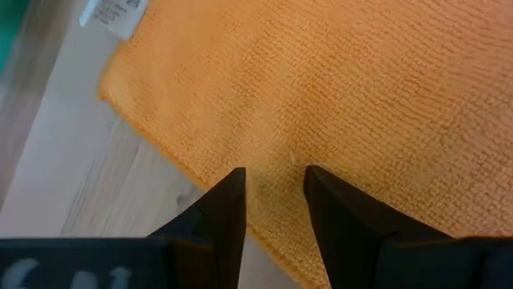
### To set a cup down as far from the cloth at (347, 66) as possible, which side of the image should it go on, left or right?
left

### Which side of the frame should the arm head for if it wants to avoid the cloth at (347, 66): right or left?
left

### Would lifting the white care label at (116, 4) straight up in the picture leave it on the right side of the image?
no

